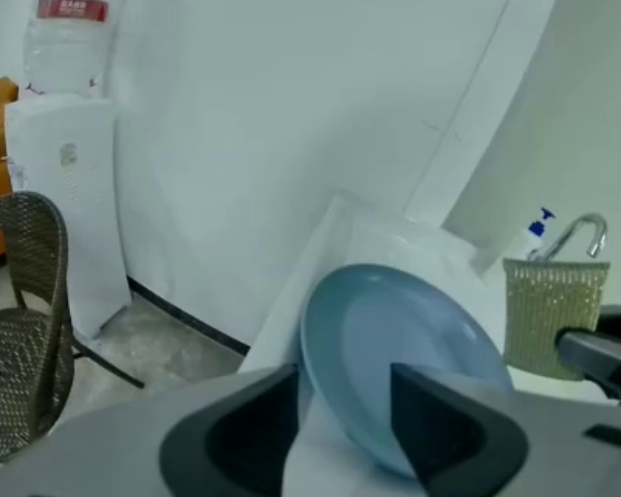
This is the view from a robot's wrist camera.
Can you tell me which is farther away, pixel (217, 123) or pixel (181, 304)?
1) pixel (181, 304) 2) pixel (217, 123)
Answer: 1
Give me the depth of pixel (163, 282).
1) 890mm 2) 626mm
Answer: 1
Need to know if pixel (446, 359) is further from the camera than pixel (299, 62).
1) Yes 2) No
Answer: 2
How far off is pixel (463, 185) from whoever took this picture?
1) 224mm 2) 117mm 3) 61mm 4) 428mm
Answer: 4
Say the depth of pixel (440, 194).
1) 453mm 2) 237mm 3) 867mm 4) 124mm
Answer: 1
